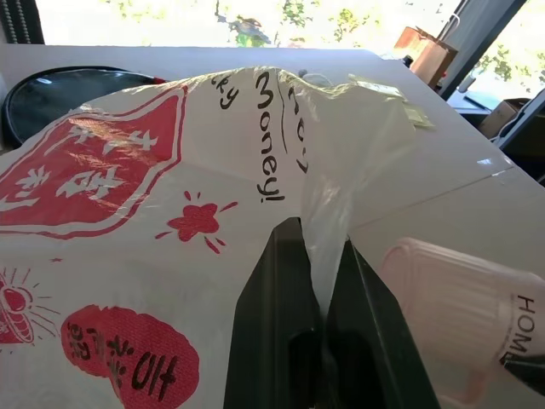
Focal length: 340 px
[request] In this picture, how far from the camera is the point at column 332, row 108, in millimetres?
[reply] 92
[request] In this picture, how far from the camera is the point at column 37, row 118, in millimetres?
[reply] 330
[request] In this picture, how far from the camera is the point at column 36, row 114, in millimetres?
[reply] 334
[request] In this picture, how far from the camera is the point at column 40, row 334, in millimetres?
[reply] 123
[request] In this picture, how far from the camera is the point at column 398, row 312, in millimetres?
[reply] 61
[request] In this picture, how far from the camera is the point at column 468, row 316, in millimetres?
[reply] 208
